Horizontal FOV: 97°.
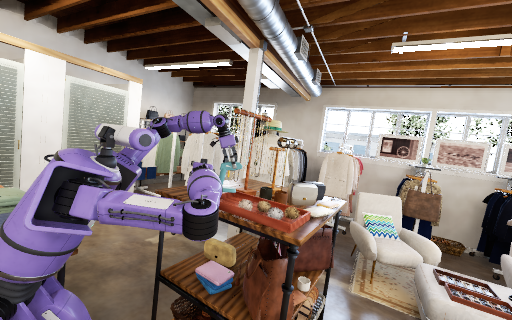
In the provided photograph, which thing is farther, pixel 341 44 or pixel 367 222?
pixel 341 44

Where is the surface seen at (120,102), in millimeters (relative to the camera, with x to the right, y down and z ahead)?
(-2240, -950, 3748)

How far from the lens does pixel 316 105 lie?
200.83 inches

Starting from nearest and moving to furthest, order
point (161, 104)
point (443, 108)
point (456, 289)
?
point (456, 289) → point (443, 108) → point (161, 104)

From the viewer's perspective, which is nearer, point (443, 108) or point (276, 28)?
point (276, 28)

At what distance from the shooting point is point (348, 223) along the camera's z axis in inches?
186.36

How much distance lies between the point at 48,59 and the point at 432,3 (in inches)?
171.80

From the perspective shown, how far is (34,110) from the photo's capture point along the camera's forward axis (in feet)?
9.349

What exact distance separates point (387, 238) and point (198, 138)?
2772 mm

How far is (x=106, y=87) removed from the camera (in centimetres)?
354.0

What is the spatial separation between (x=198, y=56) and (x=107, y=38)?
5.021ft

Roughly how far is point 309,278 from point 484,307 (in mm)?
1350

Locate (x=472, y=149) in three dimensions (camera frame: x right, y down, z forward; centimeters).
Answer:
(368.9, -17.9, 386.4)

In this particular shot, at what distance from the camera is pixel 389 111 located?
454.5 cm

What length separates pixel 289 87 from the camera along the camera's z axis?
4.331 m

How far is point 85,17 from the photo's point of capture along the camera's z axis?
3432mm

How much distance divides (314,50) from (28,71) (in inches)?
147.75

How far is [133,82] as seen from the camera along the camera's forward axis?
3.897m

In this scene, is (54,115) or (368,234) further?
(54,115)

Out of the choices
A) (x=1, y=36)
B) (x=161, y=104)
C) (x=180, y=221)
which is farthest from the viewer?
(x=161, y=104)

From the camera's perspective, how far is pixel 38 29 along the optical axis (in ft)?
12.049

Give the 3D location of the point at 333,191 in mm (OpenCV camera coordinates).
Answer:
(1367, 556, 4000)

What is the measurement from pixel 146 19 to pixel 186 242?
3300mm
